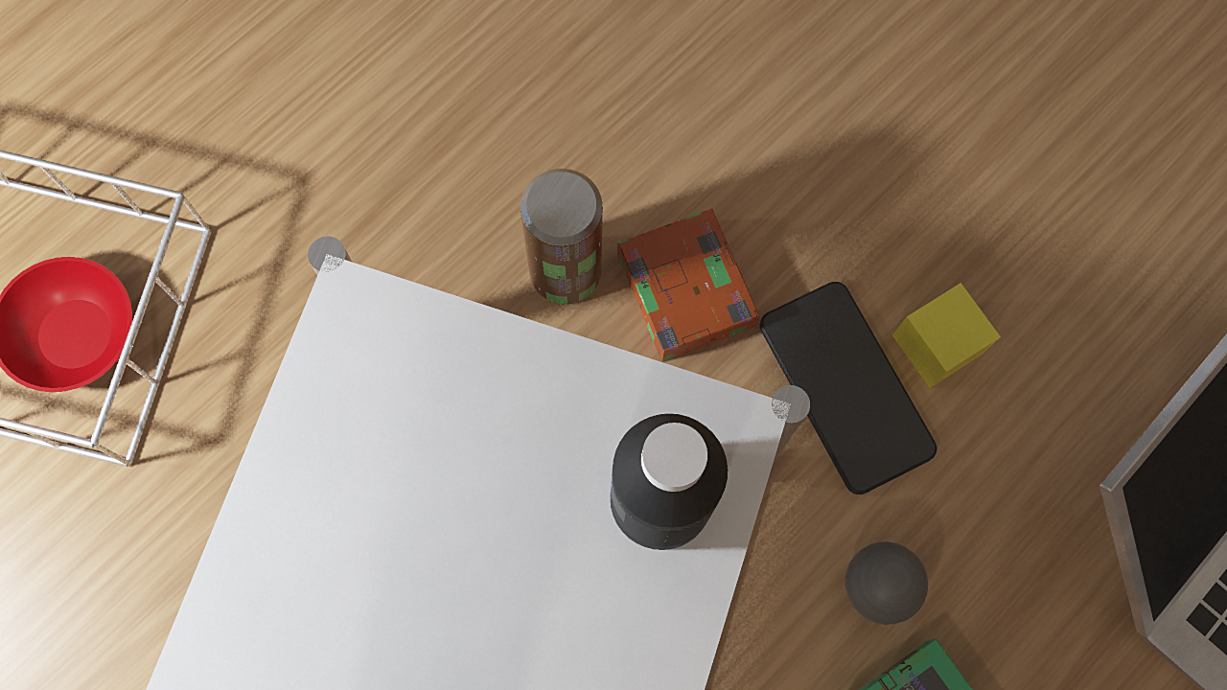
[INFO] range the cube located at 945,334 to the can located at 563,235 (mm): 281
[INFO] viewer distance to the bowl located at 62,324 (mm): 964
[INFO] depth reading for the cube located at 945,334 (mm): 927
